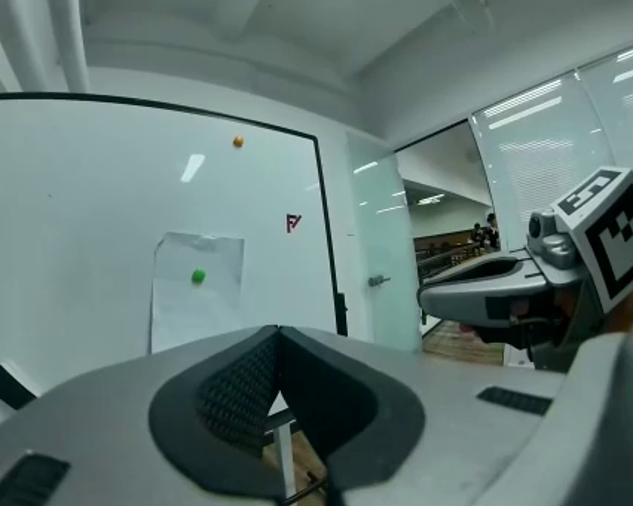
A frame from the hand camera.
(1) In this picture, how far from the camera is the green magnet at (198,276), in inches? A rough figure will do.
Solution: 19
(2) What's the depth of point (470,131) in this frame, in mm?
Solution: 1960
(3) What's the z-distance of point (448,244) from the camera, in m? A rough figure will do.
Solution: 2.77
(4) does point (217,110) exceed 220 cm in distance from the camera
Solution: Nope
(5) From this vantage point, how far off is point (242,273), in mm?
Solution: 562
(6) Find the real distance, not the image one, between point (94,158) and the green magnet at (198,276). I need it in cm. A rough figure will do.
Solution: 37
